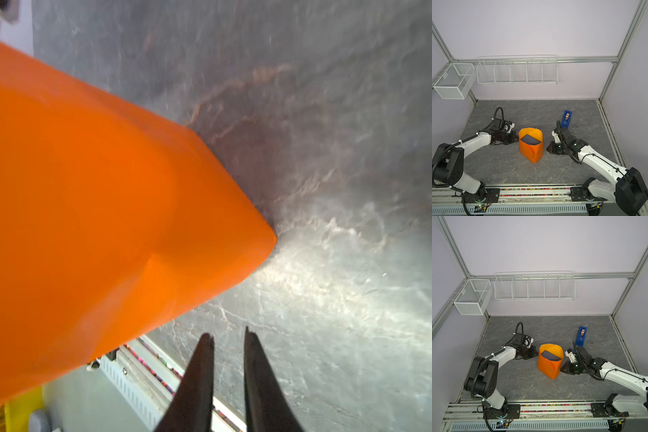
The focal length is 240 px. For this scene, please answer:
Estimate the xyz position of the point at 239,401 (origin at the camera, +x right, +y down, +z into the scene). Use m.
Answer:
(0.024, 0.172, 0.245)

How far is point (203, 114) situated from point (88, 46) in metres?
0.27

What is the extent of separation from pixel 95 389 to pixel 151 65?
531 millimetres

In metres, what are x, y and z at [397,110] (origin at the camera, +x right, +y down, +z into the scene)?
(0.108, -0.059, 0.137)

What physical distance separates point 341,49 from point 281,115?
5.3 centimetres

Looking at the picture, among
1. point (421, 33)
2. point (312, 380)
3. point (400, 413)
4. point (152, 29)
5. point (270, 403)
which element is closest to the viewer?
point (270, 403)

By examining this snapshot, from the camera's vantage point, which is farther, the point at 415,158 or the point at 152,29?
the point at 152,29

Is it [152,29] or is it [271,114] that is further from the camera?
[152,29]

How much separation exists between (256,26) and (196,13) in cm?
7.3

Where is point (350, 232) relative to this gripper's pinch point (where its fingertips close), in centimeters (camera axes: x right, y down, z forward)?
(8.8, -3.7, 6.6)

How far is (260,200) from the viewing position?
20.3 centimetres

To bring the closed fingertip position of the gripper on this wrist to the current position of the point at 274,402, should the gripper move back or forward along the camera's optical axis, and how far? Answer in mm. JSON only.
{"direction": "back", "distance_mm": 34}

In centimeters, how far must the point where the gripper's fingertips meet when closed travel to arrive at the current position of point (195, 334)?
19.8

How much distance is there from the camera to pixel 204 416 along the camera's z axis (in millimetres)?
64

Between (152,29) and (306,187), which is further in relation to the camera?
(152,29)

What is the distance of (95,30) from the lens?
0.35 m

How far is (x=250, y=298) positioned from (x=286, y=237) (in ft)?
0.22

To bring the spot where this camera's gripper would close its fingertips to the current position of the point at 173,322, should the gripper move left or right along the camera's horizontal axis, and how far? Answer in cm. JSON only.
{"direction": "left", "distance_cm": 5.4}

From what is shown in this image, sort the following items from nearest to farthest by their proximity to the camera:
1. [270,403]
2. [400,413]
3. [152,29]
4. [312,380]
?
1. [270,403]
2. [400,413]
3. [312,380]
4. [152,29]

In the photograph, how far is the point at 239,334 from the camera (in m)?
0.23

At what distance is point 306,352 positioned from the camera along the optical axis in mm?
193

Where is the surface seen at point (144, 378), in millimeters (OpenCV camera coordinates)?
(-100, 216, 358)

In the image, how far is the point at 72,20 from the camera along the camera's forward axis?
395 mm

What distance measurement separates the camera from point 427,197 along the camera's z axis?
13.3 centimetres

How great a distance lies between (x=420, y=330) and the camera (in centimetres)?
14.3

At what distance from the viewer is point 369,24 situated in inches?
5.55
